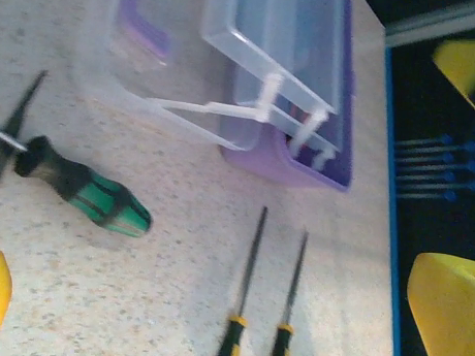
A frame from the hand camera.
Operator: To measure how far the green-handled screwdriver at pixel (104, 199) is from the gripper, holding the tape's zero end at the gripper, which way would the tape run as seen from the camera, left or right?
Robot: left
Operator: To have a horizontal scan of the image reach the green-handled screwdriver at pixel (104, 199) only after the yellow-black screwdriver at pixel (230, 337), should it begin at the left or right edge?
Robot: right
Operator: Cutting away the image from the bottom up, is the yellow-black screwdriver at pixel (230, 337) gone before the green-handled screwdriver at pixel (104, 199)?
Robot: yes
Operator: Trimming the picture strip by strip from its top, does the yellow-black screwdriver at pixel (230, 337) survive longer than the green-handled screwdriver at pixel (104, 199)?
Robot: yes
